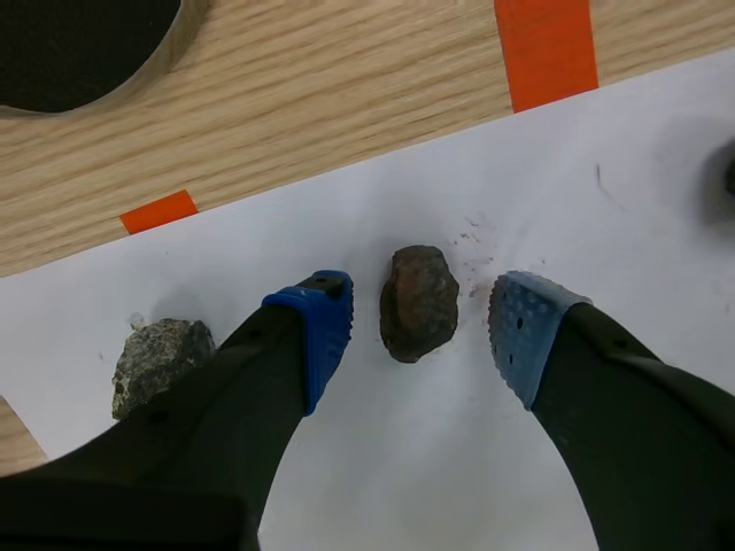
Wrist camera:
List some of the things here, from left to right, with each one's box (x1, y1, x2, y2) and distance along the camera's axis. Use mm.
white paper sheet: [0, 51, 735, 551]; 113 mm
small black object: [0, 0, 180, 114]; 90 mm
gray rock: [113, 318, 216, 420]; 112 mm
orange tape: [119, 191, 198, 234]; 114 mm
brown rock: [380, 246, 459, 363]; 103 mm
orange tape: [495, 0, 598, 112]; 101 mm

